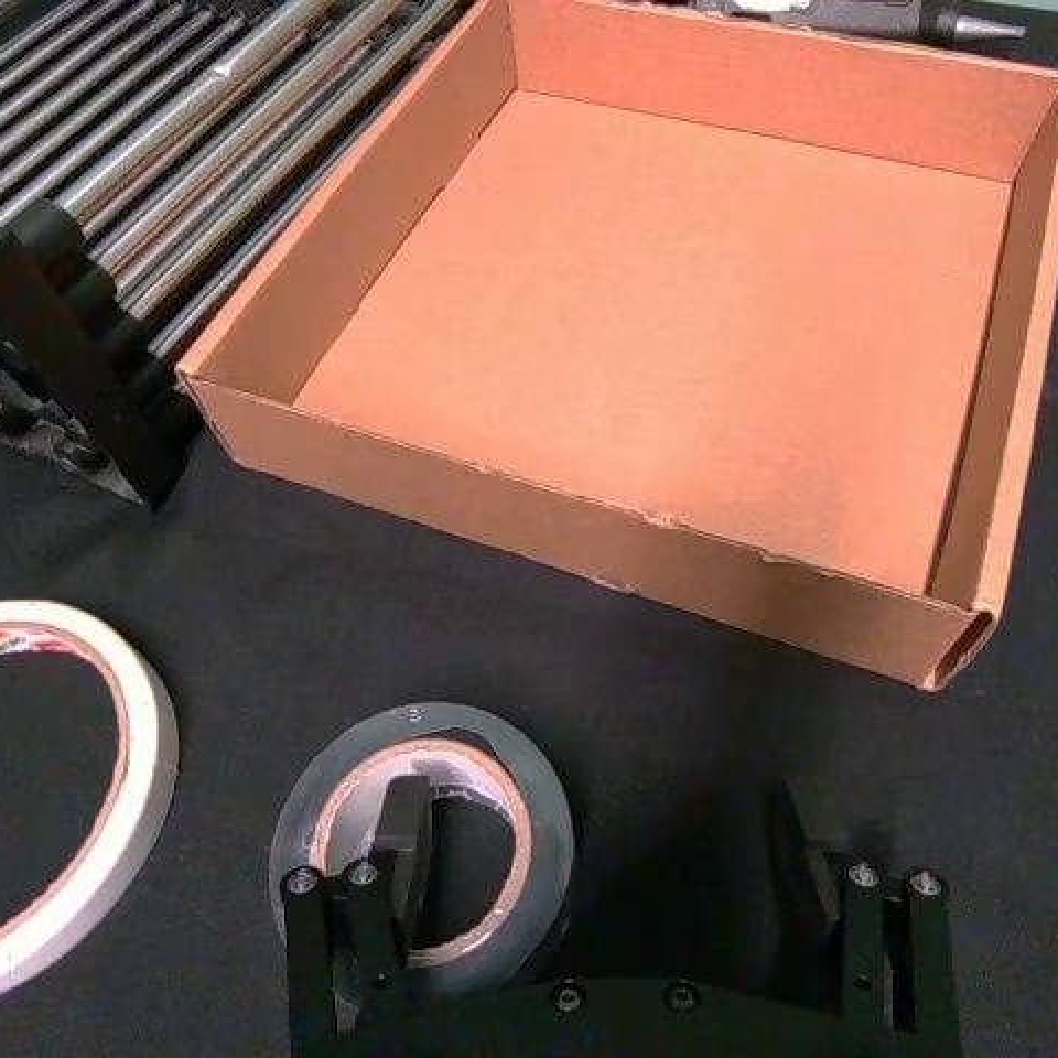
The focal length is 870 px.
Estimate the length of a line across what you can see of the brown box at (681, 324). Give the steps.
Real size ~ 20.1 cm
Endpoints: (270, 253), (1039, 387)
Apparent size = sqrt((1039 - 270)**2 + (387 - 253)**2) = 781 px
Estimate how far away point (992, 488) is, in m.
0.188
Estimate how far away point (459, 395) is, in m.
0.258
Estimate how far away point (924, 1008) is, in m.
0.139
